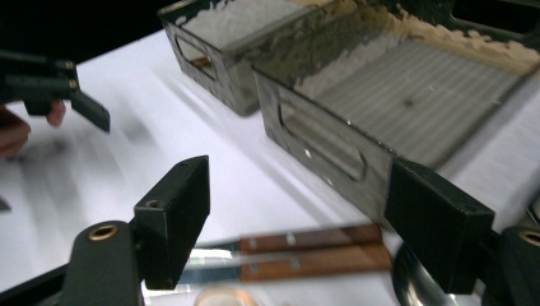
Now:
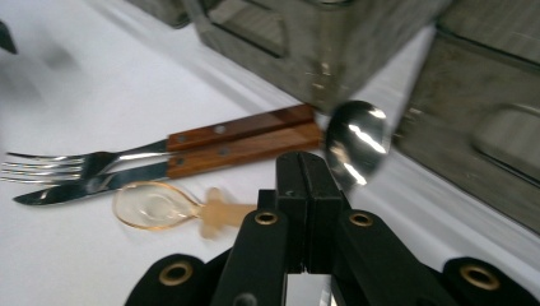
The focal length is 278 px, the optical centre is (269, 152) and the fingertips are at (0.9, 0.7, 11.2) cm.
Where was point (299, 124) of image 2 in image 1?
[368, 244]
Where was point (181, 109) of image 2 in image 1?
[249, 205]
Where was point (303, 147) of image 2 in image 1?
[372, 270]
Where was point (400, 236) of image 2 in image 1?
out of view
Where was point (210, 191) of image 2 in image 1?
[282, 305]
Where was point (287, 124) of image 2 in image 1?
[355, 242]
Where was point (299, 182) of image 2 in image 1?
out of view
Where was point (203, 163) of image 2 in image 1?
[275, 273]
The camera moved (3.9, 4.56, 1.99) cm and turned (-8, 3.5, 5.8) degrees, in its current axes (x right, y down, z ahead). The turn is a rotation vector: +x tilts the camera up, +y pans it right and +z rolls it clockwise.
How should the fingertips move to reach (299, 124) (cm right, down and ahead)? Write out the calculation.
Match in image 1: (368, 244)
Lens distortion: small
Without the rotation = (368, 244) rotated by (8, -3.5, -5.8) degrees = (353, 192)
Shift in y = 192 - 124 = 68 px
Pixels from centre = 192 - 152 = 40 px
Depth = (focal length · move down - pixels from centre · move ahead) / shift = (278 · 4.56 - 40 · 1.99) / 68 = (1267.68 - 79.6) / 68 = 1188.08 / 68 = 17.5 cm
Right of the camera = (x - centre x) · depth / focal length = (299 - 269) · 17.5 / 278 = 1.9 cm
Down from the camera = (y - centre y) · depth / focal length = (124 - 152) · 17.5 / 278 = -1.8 cm
From the fingertips = (right, down, depth) - fingertips = (1.9, -1.8, 17.5) - (0.9, 0.7, 11.2) = (1.0, -2.5, 6.3) cm
Would closing now pinch that exact spot? no
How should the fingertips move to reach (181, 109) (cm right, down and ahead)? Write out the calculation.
Match in image 1: (249, 205)
Lens distortion: small
Without the rotation = (249, 205) rotated by (8, -3.5, -5.8) degrees = (236, 168)
Shift in y = 168 - 109 = 59 px
Pixels from centre = 168 - 152 = 16 px
Depth = (focal length · move down - pixels from centre · move ahead) / shift = (278 · 4.56 - 16 · 1.99) / 59 = (1267.68 - 31.84) / 59 = 1235.84 / 59 = 20.9 cm
Right of the camera = (x - centre x) · depth / focal length = (181 - 269) · 20.9 / 278 = -6.6 cm
Down from the camera = (y - centre y) · depth / focal length = (109 - 152) · 20.9 / 278 = -3.2 cm
From the fingertips = (right, down, depth) - fingertips = (-6.6, -3.2, 20.9) - (0.9, 0.7, 11.2) = (-7.5, -3.9, 9.7) cm
Would closing now pinch that exact spot? no
